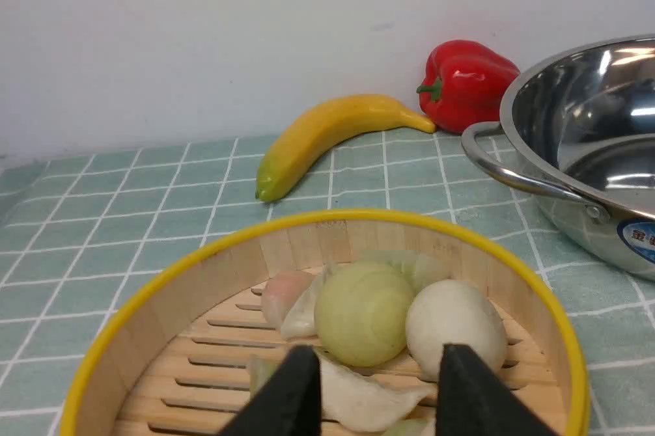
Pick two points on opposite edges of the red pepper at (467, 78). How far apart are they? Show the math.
Real span ≈ 7.6 cm
Opposite edges: (445, 129), (482, 45)
Apparent span = √((482 - 445)² + (129 - 45)²) = 92 px
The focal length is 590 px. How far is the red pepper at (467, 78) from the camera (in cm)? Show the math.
Depth = focal length × real span / apparent span = 590 × 7.6 / 92 = 48.7 cm
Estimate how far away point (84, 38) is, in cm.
51.4
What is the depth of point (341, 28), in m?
0.517
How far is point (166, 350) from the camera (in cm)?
31.9
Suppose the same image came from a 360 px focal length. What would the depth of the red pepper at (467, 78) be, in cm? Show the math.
Depth = focal length × real span / apparent span = 360 × 7.6 / 92 = 29.7 cm
